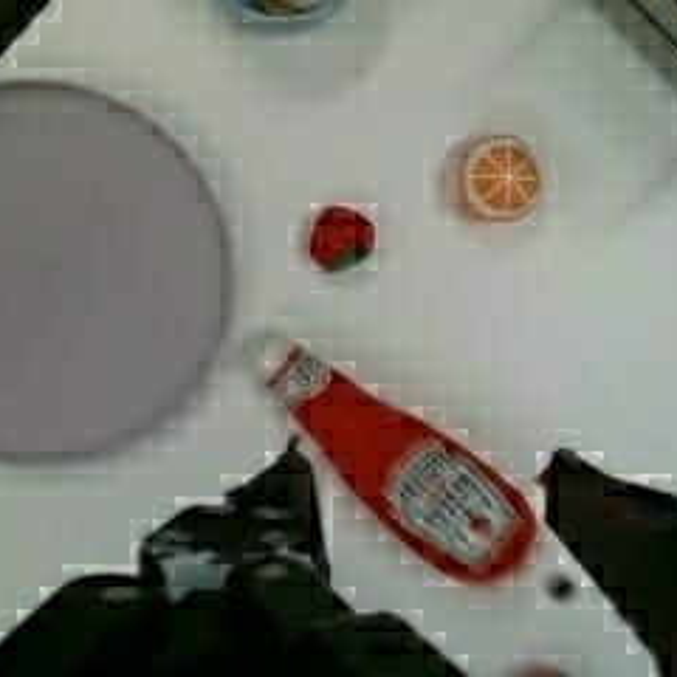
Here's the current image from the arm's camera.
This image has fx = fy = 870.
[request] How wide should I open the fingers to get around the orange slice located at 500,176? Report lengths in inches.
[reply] Looks like 2.0 in.
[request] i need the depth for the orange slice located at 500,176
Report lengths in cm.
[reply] I'd estimate 58.1 cm.
